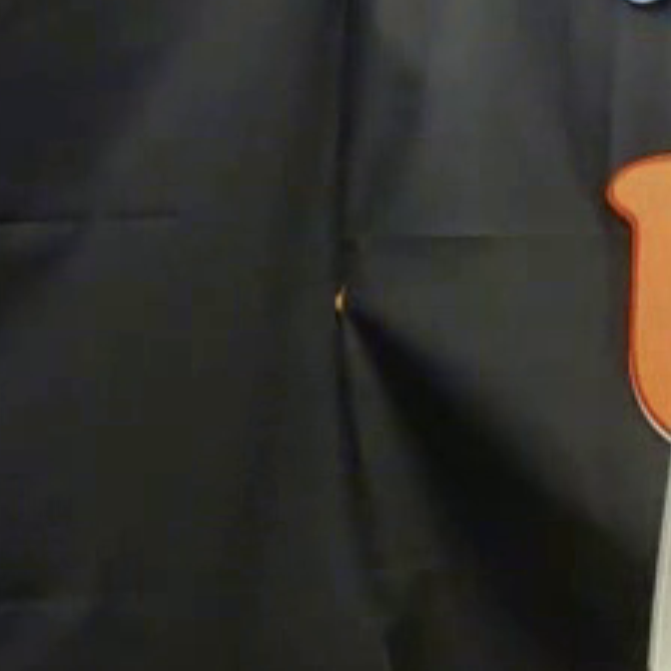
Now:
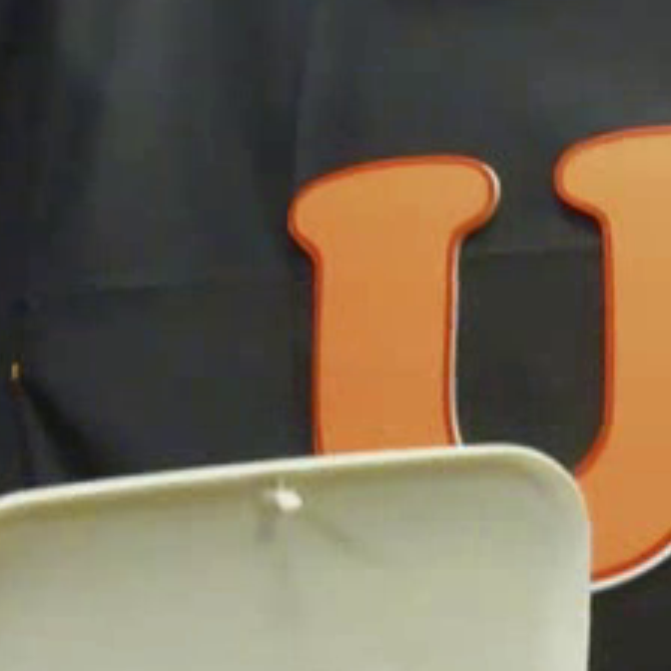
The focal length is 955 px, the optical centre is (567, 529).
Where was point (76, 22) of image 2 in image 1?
[385, 10]
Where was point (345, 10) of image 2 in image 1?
[645, 29]
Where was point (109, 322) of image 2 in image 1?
[440, 263]
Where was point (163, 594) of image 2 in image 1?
out of view
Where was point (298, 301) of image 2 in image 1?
[615, 255]
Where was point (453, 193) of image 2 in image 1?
out of view
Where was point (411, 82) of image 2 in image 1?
out of view
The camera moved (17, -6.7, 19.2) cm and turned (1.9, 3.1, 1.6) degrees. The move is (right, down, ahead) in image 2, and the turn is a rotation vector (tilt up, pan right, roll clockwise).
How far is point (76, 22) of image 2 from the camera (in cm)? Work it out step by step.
Same point in image 1: (385, 10)
Lens distortion: too large to triangulate
Depth ≈ 61.4 cm
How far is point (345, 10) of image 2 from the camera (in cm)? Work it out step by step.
Same point in image 1: (645, 29)
Lens distortion: too large to triangulate
Depth ≈ 56.5 cm
